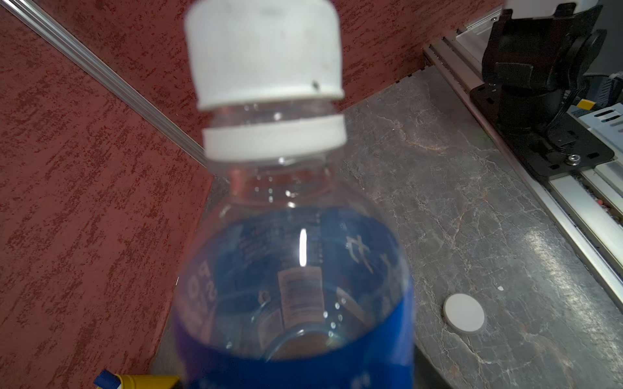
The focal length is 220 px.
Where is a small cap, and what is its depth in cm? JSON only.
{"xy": [464, 313], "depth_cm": 24.6}
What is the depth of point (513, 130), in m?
0.317
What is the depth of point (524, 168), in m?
0.300
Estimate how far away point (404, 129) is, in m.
0.445
